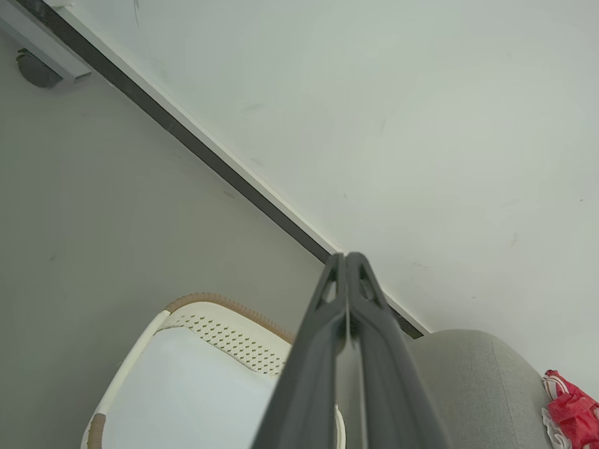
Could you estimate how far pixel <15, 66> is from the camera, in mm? 578 millimeters
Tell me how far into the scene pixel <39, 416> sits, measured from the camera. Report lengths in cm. 36 centimeters
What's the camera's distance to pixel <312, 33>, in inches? 22 inches
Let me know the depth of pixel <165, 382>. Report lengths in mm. 416 millimeters
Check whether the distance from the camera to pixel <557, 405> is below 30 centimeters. no
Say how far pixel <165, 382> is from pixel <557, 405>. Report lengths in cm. 65 centimeters
